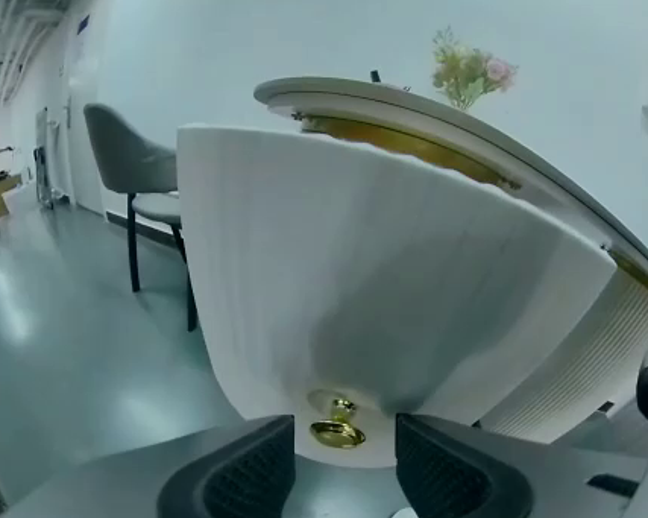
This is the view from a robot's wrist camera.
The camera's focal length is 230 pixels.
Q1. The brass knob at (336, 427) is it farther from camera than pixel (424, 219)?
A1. yep

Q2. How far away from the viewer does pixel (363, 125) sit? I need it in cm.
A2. Pixel (363, 125) sits about 26.7cm away.

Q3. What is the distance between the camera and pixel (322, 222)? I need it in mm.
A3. I'd estimate 70mm.

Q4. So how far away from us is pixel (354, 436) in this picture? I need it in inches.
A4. I'd estimate 3.4in.

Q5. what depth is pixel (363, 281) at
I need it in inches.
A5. I'd say 2.9in.

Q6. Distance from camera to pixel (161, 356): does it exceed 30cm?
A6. yep

